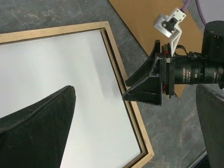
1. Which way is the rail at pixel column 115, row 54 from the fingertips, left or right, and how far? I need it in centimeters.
4.8 to the left
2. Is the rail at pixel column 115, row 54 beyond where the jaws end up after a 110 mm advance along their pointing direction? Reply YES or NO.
YES
